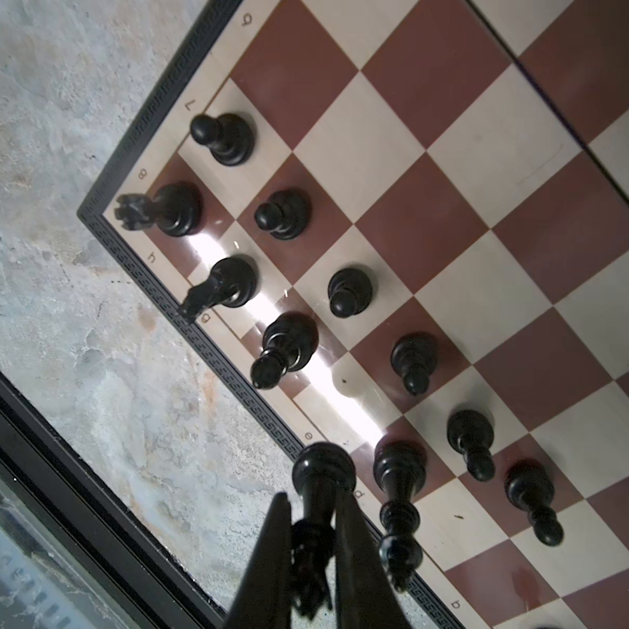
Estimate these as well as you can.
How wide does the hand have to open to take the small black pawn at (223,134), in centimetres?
2.1 cm.
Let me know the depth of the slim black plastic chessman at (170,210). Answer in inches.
4.9 in.
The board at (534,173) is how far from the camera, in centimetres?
10.7 cm.
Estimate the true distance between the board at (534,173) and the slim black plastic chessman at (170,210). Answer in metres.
0.118 m.
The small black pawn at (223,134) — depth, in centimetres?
10.8 cm.
